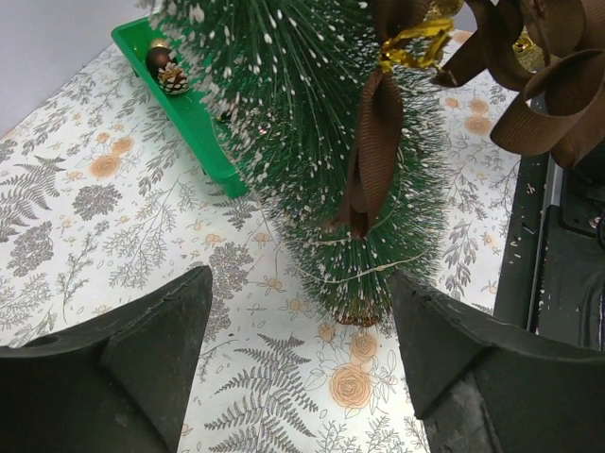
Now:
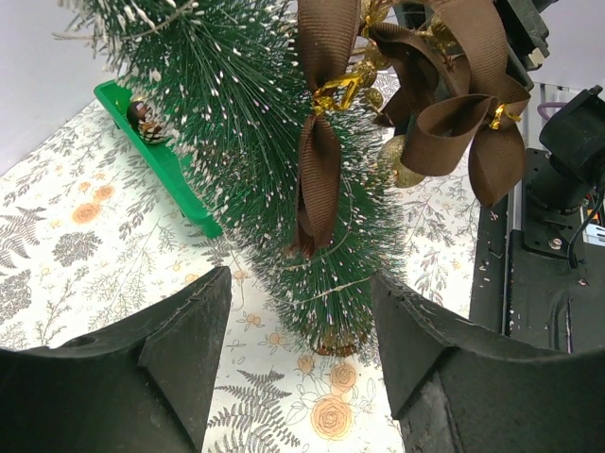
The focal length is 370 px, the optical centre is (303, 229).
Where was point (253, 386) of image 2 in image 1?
[273, 350]
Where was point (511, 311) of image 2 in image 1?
[542, 291]
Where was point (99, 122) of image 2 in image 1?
[117, 68]
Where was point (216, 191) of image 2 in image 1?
[254, 156]
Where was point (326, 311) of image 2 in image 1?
[358, 287]
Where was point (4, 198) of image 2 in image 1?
[23, 146]
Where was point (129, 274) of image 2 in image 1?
[150, 231]
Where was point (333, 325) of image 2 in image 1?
[363, 299]
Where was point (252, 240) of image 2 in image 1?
[290, 211]
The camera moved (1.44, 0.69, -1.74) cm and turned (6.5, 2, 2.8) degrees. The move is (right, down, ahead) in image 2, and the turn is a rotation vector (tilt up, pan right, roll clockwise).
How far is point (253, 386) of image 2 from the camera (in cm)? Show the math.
Same point in image 1: (273, 350)
Lens distortion: small
Corrected for the turn = (273, 350) rotated by (-6.5, -2, -2.8) degrees = (266, 401)
Disparity in y = 401 − 386 = 15 px
Pixels from centre = 401 − 229 = 172 px
Depth = (focal length × move down − pixels from centre × move ahead) ÷ disparity = (370 × 0.69 − 172 × (-1.74)) ÷ 15 = (255.3 − (-299.28)) ÷ 15 = 554.58 ÷ 15 = 37.0 cm
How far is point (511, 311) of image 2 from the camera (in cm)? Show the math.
Same point in image 1: (542, 291)
Lens distortion: small
Corrected for the turn = (542, 291) rotated by (-6.5, -2, -2.8) degrees = (533, 322)
Disparity in x = 533 − 511 = 22 px
Pixels from centre = 533 − 303 = 230 px
Depth = (focal length × move right − pixels from centre × move ahead) ÷ disparity = (370 × 1.44 − 230 × (-1.74)) ÷ 22 = (532.8 − (-400.2)) ÷ 22 = 933 ÷ 22 = 42.4 cm
